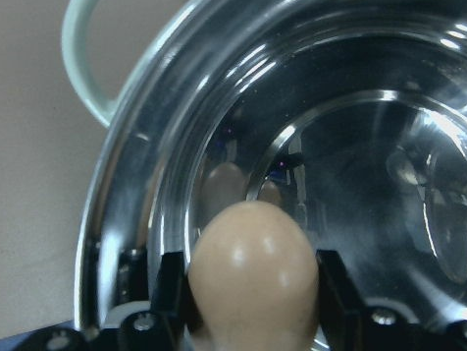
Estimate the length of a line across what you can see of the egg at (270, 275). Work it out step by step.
Real size ~ 3.9 cm
Edges: (188, 275), (317, 275)
Apparent size = 317 - 188 = 129 px
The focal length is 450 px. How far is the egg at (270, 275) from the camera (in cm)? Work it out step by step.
Depth = focal length * real size / apparent size = 450 * 3.9 / 129 = 13.6 cm
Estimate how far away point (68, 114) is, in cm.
26.7
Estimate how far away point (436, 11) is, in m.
0.189
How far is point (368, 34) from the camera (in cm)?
20.8
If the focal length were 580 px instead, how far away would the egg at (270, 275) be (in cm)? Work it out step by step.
Depth = focal length * real size / apparent size = 580 * 3.9 / 129 = 17.5 cm
